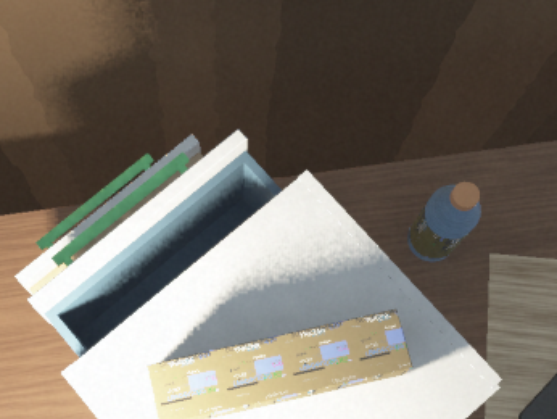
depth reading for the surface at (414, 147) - 1.95 meters
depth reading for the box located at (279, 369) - 0.67 meters
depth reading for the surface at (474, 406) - 0.71 meters
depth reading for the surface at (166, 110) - 1.56 meters
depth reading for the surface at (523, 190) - 1.23 meters
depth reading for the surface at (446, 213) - 1.06 meters
